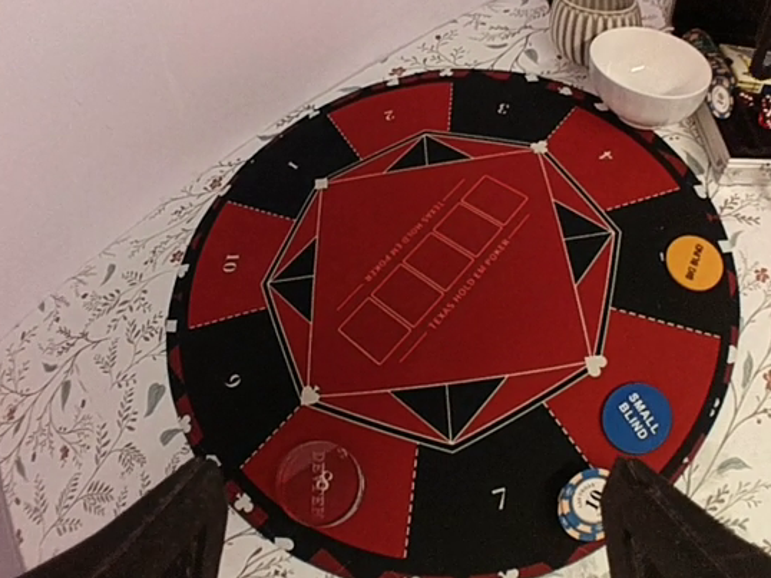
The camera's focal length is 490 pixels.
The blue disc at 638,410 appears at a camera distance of 28.7 centimetres.
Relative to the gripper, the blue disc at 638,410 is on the right.
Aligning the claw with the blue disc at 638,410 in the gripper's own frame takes 14.8 centimetres to the right and 13.6 centimetres down.
